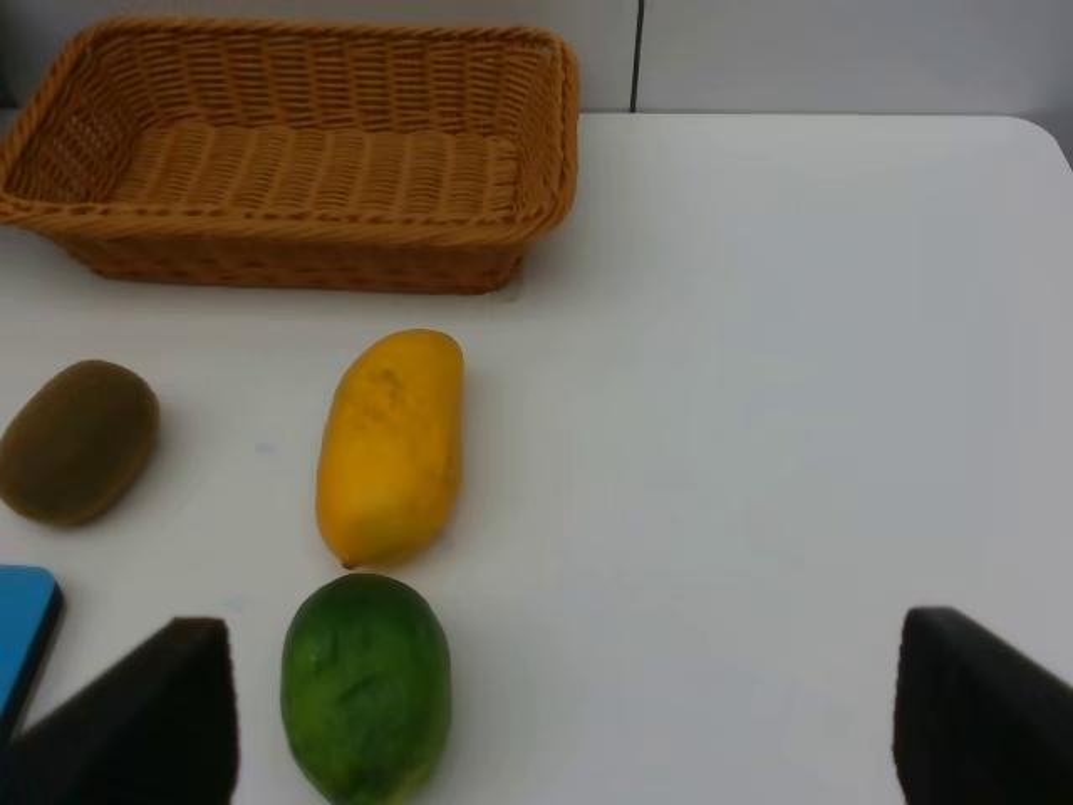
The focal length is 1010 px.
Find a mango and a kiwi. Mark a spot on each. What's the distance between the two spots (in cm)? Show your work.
Mango: at (391, 445), depth ≈ 40.5 cm
Kiwi: at (79, 441), depth ≈ 42.8 cm
Offset across the image ≈ 13.3 cm
Depth offset = 42.8 − 40.5 = 2.3 cm
Straight-line distance = √(offset across the image² + depth offset²) = √(13.3² + 2.3²) = 13.5 cm
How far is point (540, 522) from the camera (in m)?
0.44
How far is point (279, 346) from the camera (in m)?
0.51
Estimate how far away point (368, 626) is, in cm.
33.8
